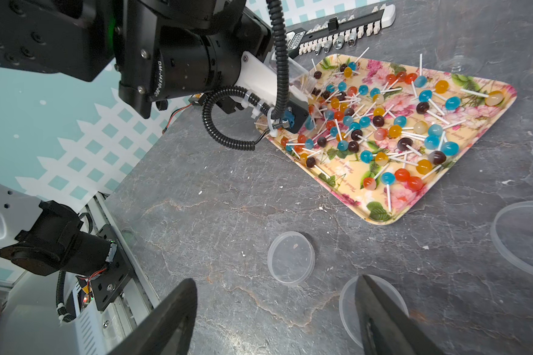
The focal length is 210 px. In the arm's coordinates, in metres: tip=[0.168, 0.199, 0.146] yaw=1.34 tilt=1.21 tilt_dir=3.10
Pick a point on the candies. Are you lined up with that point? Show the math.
Candies: at (378, 133)
Where the gripper would land if it went straight down: (340, 329)
Error right in the picture ≈ 0.092 m
Error up in the picture ≈ 0.192 m
Picture right, in the arm's axes = (cos(yaw), sin(yaw)) = (cos(1.34), sin(1.34)) = (0.229, 0.973)
Picture up, in the arm's axes = (-sin(yaw), cos(yaw)) = (-0.973, 0.229)
Move = error right · picture right + error up · picture up = 0.092 · (0.229, 0.973) + 0.192 · (-0.973, 0.229) = (-0.166, 0.133) m
Target = tip + move = (0.168, 0.199) + (-0.166, 0.133) = (0.002, 0.332) m
Length of the move = √((-0.166)² + 0.133²) = 0.213 m
Lined up (within 0.02 m)? 0.213 ≥ 0.02, so no
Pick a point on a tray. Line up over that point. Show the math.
Tray: at (375, 212)
Where the gripper would land if it went straight down: (340, 329)
Error right in the picture ≈ 0.058 m
Error up in the picture ≈ 0.097 m
Picture right, in the arm's axes = (cos(yaw), sin(yaw)) = (cos(1.34), sin(1.34)) = (0.229, 0.973)
Picture up, in the arm's axes = (-sin(yaw), cos(yaw)) = (-0.973, 0.229)
Move = error right · picture right + error up · picture up = 0.058 · (0.229, 0.973) + 0.097 · (-0.973, 0.229) = (-0.081, 0.079) m
Target = tip + move = (0.168, 0.199) + (-0.081, 0.079) = (0.087, 0.278) m
Length of the move = √((-0.081)² + 0.079²) = 0.113 m
Already lined up (within 0.02 m)? 0.113 ≥ 0.02, so no
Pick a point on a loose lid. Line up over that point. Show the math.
Loose lid: at (291, 258)
Where the gripper would land if it went straight down: (340, 329)
Error right in the picture ≈ -0.044 m
Error up in the picture ≈ 0.066 m
Picture right, in the arm's axes = (cos(yaw), sin(yaw)) = (cos(1.34), sin(1.34)) = (0.229, 0.973)
Picture up, in the arm's axes = (-sin(yaw), cos(yaw)) = (-0.973, 0.229)
Move = error right · picture right + error up · picture up = -0.044 · (0.229, 0.973) + 0.066 · (-0.973, 0.229) = (-0.074, -0.028) m
Target = tip + move = (0.168, 0.199) + (-0.074, -0.028) = (0.094, 0.171) m
Length of the move = √((-0.074)² + (-0.028)²) = 0.079 m
Already lined up (within 0.02 m)? 0.079 ≥ 0.02, so no
